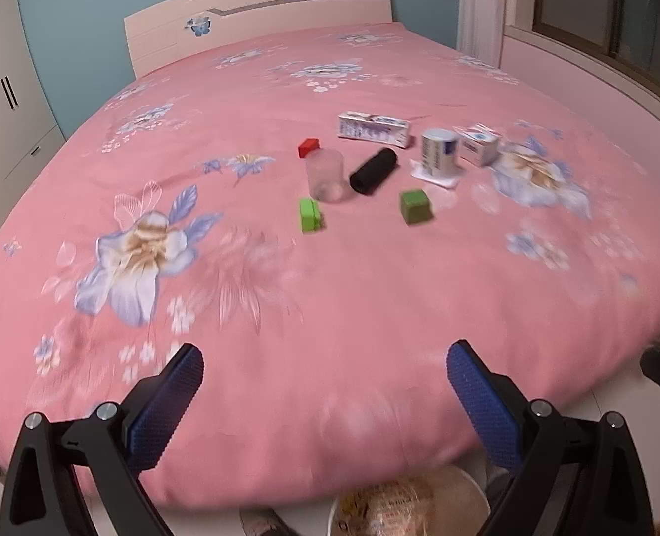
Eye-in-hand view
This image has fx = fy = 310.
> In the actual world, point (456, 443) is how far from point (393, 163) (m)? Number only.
0.359
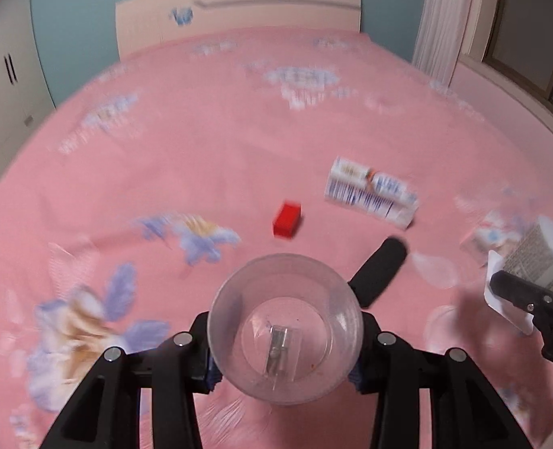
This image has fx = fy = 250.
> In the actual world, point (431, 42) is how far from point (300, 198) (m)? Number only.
1.951
